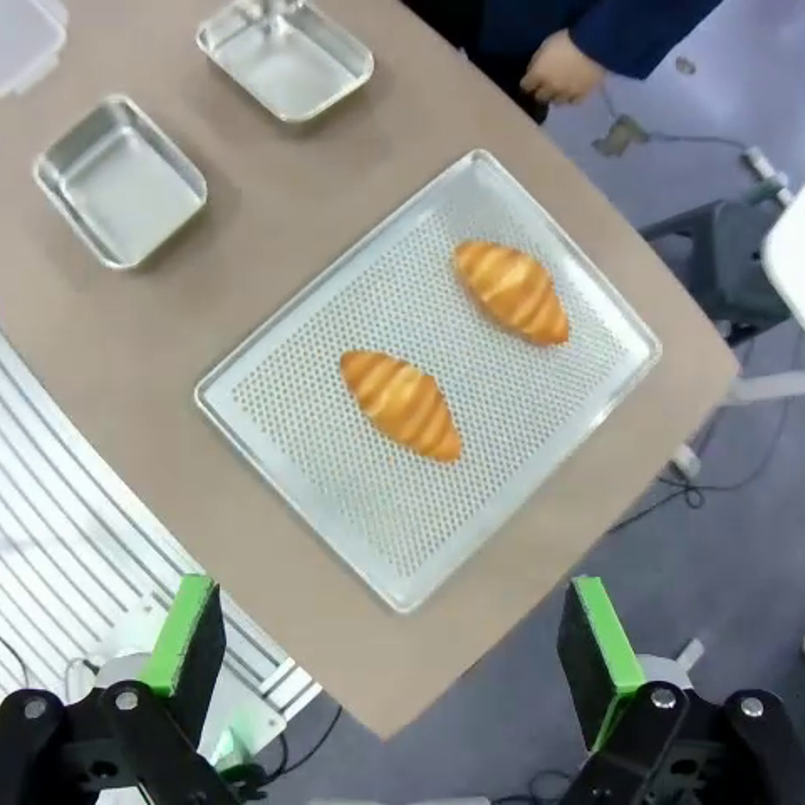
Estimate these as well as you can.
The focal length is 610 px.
Question: If a camera held a short fixed distance away must tile images to capture a whole object, which of the golden croissant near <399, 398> or the tray near <403, 515> would need fewer tiles?
Answer: the golden croissant

Question: Which would take less wrapping paper to cover completely, the tray near <403, 515> or the golden croissant?
Answer: the golden croissant

